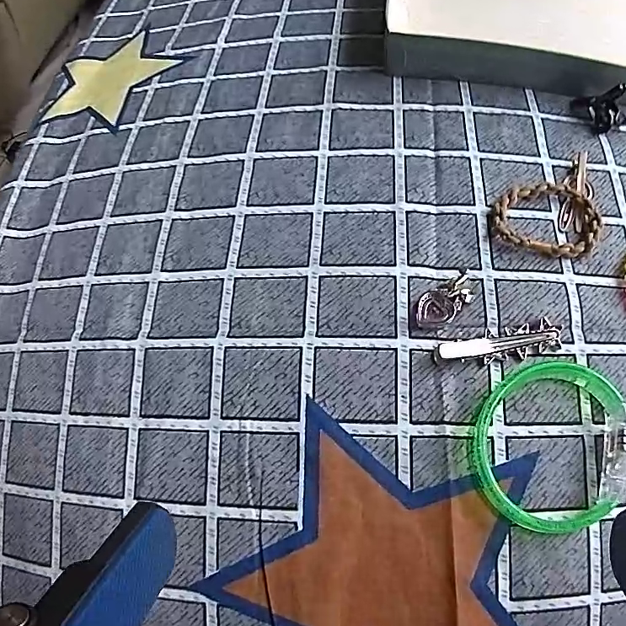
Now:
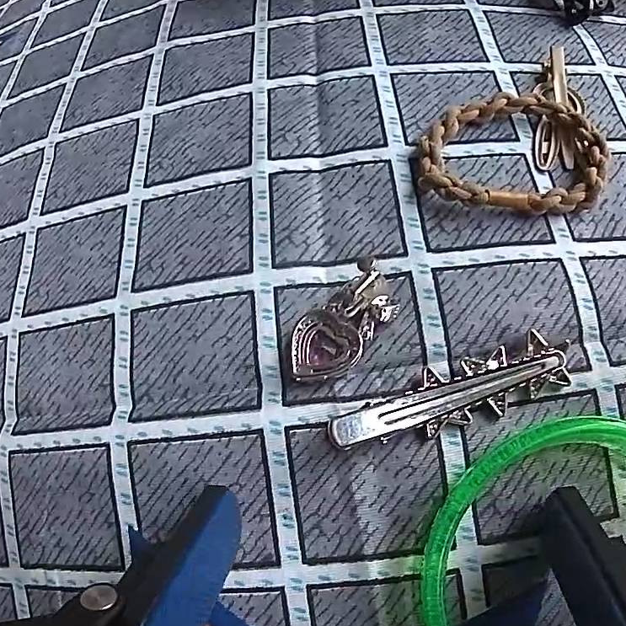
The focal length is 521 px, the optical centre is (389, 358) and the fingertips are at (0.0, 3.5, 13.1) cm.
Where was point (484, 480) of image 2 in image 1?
[510, 391]
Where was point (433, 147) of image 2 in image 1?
[501, 210]
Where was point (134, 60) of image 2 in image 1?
[308, 110]
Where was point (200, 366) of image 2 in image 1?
[362, 312]
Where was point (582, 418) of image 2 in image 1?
[566, 366]
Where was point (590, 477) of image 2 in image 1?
[567, 400]
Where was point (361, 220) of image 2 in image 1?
[457, 246]
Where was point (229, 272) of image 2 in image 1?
[382, 263]
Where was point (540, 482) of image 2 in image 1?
[540, 397]
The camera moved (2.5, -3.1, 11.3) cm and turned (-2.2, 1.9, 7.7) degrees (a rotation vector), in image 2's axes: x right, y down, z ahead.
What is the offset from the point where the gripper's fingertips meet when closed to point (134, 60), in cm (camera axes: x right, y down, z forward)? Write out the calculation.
Match in image 1: (308, 110)
Lens distortion: too large to triangulate
Estimated depth ≈ 17.0 cm
Right of the camera ≈ -10.5 cm
Down from the camera ≈ -12.3 cm
From the fingertips = (right, down, depth) - fingertips = (-10.5, -12.3, 17.0) - (0.0, 3.5, 13.1) = (-10.5, -15.8, 3.9) cm
Between the fingers? no
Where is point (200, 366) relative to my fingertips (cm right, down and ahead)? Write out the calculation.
Match in image 1: (362, 312)
Lens distortion: small
Corrected for the turn = (362, 312) rotated by (2.2, -1.9, -7.7) degrees = (337, 297)
Disparity in x = 337 - 200 = 137 px
Pixels from centre = 337 - 389 = -52 px
Depth = (focal length * move right - pixels from centre * move ahead) / disparity = (521 * 2.5 - (-52) * 11.3) / 137 = (1302.5 - (-587.6)) / 137 = 1890.1 / 137 = 13.8 cm
Right of the camera ≈ -5.3 cm
Down from the camera ≈ 0.2 cm
From the fingertips = (right, down, depth) - fingertips = (-5.3, 0.2, 13.8) - (0.0, 3.5, 13.1) = (-5.3, -3.3, 0.7) cm
Between the fingers? no
